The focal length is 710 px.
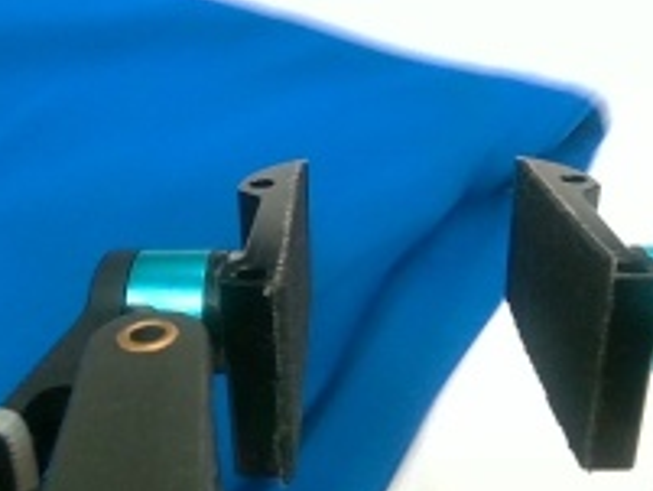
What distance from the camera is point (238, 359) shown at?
0.084 metres

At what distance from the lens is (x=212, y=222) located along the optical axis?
18.7cm

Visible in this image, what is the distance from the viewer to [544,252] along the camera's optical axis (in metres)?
0.099

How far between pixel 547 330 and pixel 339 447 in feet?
0.216

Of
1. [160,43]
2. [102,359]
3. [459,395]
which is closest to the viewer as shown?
[102,359]

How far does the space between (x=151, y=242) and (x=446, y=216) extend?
78 mm

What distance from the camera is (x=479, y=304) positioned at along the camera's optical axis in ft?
0.541

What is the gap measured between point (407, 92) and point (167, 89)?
76 mm

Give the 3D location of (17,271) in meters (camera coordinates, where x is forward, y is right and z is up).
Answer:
(0.190, -0.082, -0.007)

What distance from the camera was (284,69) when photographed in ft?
0.712

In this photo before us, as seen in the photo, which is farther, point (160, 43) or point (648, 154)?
point (160, 43)

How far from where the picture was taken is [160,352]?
0.231ft

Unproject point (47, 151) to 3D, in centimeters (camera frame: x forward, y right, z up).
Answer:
(21.3, -8.4, 2.8)

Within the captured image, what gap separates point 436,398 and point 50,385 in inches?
3.83

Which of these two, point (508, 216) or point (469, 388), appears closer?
point (469, 388)

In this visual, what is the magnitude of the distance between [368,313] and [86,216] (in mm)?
86

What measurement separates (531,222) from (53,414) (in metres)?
0.070

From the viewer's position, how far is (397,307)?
166mm

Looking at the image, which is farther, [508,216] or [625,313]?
[508,216]

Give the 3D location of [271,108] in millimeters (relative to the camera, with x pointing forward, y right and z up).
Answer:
(209, -16, 40)

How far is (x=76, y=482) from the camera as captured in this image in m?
0.055

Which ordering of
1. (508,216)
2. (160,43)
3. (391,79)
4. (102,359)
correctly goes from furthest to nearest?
1. (160,43)
2. (391,79)
3. (508,216)
4. (102,359)

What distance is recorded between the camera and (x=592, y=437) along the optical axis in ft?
0.281
